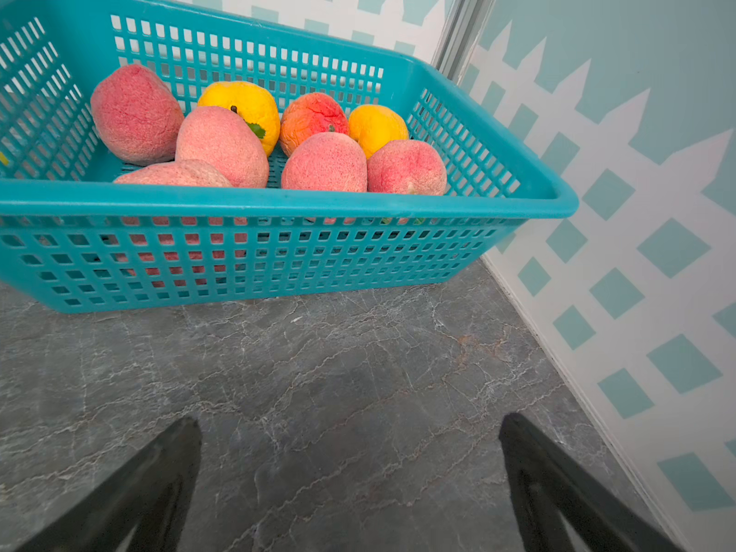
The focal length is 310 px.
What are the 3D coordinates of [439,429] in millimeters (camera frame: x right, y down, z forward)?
(43, 88, 195)

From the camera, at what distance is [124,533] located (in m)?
0.065

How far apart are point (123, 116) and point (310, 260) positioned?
0.188 meters

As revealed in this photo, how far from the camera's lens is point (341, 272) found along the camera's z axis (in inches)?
8.35

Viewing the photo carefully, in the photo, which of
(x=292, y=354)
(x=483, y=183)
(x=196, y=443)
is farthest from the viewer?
(x=483, y=183)

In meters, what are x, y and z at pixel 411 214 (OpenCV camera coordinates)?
(0.021, -0.029, 0.158)

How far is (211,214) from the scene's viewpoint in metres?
0.113

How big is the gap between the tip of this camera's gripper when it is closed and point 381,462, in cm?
9.1

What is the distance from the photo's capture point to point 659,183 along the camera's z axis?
0.249 meters

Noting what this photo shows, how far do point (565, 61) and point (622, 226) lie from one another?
16.2 centimetres

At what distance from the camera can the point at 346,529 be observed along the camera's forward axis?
0.150 meters

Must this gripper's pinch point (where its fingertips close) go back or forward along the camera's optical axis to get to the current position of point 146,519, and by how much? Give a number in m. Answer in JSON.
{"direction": "back", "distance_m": 0.018}

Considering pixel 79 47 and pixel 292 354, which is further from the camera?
pixel 79 47

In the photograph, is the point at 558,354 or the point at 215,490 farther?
the point at 558,354

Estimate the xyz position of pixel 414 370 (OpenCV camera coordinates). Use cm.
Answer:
(3.1, 6.0, 21.7)

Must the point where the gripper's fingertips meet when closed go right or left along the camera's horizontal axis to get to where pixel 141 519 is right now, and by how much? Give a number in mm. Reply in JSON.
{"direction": "left", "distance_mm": 52}

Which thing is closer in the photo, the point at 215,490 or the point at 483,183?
the point at 215,490

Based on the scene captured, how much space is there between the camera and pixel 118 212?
0.330ft

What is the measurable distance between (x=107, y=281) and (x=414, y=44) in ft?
1.483

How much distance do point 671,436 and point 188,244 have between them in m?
0.352

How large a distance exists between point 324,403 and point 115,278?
128 millimetres

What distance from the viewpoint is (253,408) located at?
0.171 m

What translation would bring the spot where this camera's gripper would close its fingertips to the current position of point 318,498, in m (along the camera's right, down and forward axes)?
(-0.019, 0.055, 0.058)

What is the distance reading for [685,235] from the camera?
0.778 ft

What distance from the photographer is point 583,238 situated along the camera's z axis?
30.1 cm

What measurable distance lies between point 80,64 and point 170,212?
0.832 feet

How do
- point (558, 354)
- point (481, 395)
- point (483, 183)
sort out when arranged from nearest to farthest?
point (481, 395) < point (483, 183) < point (558, 354)
